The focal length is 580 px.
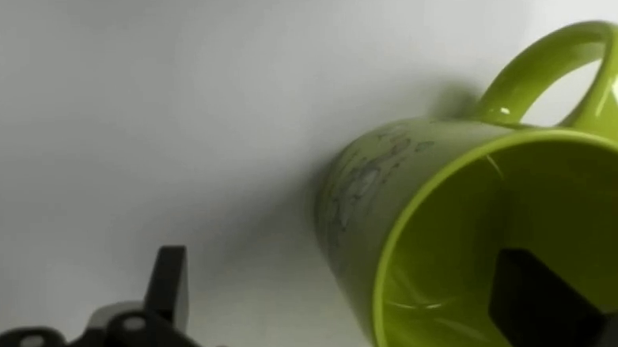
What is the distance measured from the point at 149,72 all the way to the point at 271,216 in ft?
0.245

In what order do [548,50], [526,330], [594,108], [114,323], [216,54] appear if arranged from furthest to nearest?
1. [216,54]
2. [548,50]
3. [594,108]
4. [526,330]
5. [114,323]

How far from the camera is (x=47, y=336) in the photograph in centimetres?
10.4

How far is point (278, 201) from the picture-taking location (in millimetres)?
236

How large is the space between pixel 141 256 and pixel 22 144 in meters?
0.065

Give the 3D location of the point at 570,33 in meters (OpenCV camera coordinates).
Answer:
(0.079, -0.043, 0.193)

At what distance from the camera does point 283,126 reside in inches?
9.11

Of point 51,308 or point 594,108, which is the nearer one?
point 594,108

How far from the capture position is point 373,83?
0.767 feet

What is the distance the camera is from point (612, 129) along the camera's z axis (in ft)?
0.553

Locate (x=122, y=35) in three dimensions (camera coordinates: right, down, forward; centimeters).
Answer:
(-7.1, -5.3, 21.7)

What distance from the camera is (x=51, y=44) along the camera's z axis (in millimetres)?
214

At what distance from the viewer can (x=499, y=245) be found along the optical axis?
0.777ft

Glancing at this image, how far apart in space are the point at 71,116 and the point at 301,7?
0.323 ft

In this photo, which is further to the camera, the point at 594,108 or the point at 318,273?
the point at 318,273

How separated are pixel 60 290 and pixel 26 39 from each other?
0.101m

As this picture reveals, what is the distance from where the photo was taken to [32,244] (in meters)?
0.224

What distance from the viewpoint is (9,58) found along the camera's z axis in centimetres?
21.3

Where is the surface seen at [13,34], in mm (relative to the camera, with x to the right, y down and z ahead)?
(-112, -53, 211)

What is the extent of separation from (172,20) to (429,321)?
0.151 metres

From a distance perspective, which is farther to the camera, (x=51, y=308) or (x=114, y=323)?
(x=51, y=308)

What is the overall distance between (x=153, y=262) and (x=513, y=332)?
14.0cm

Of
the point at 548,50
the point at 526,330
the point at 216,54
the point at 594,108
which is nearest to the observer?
the point at 526,330
